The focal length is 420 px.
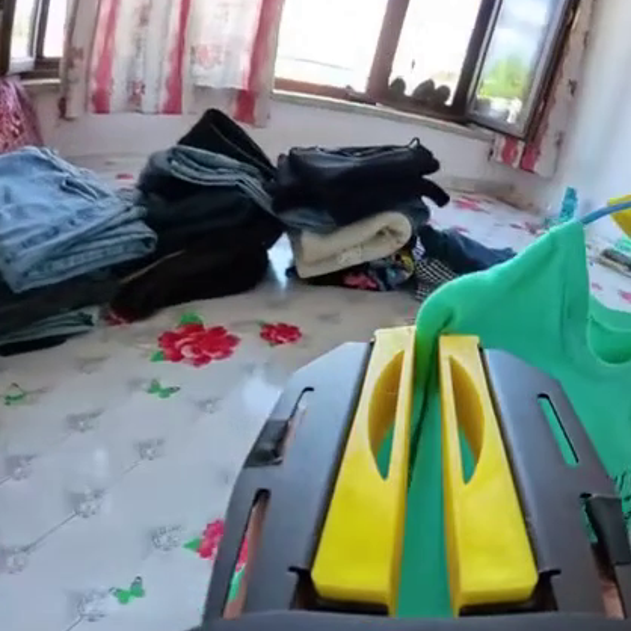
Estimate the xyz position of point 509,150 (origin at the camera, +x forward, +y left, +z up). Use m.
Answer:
(2.661, -1.317, 1.203)

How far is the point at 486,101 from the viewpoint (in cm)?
269.5

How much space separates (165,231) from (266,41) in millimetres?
1784

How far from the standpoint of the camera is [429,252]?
4.055 feet

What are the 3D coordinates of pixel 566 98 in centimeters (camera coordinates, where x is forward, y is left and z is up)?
(233.1, -162.1, 153.1)

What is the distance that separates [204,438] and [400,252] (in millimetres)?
812

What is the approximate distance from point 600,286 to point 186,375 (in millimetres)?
1794

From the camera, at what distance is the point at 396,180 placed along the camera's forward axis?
1099 mm

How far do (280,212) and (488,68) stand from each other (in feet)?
8.073

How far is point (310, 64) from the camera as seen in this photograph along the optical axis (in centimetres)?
251.6

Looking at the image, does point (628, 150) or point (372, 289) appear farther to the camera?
point (628, 150)

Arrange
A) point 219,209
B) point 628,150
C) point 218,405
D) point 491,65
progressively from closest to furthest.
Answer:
point 218,405 < point 219,209 < point 628,150 < point 491,65

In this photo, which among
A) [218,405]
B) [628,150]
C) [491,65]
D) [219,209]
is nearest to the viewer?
[218,405]

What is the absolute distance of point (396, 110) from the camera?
8.294 feet

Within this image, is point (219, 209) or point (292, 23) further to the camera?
point (292, 23)

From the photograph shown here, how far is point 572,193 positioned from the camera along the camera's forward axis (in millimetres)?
2335

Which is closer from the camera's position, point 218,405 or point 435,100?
point 218,405

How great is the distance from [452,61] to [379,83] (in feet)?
1.937

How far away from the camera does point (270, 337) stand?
3.447 ft

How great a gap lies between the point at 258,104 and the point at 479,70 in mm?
1577

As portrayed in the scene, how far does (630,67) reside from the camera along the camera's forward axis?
1872mm

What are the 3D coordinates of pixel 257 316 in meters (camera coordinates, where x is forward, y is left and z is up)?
(1.125, 0.153, -0.001)

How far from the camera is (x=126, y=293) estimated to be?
1076 millimetres
